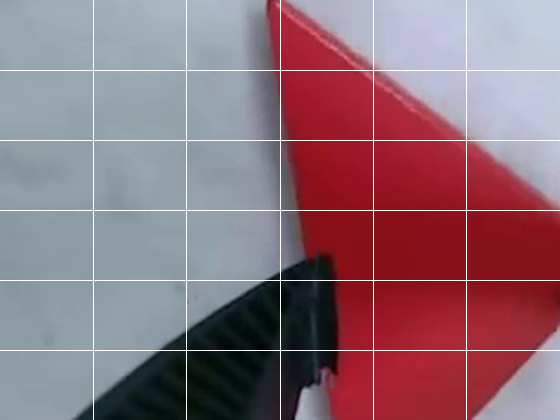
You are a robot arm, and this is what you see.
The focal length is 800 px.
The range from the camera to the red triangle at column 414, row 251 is 12 cm.
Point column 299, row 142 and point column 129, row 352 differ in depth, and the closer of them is point column 299, row 142.
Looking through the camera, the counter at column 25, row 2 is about 13 cm away.
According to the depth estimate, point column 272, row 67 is 13 cm from the camera.
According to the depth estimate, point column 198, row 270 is 14 cm from the camera.
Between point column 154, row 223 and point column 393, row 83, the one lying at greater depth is point column 154, row 223.
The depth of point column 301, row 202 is 12 cm.
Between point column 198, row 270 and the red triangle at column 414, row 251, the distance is 4 cm.
